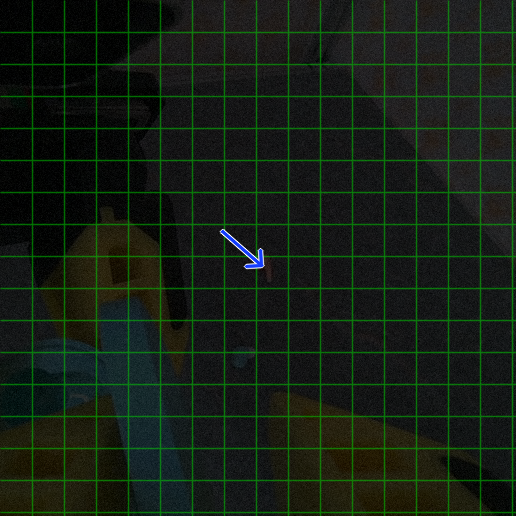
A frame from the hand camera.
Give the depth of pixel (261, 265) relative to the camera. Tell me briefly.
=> Somewhere near 48.1 cm.
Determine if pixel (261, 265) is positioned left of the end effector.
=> nope
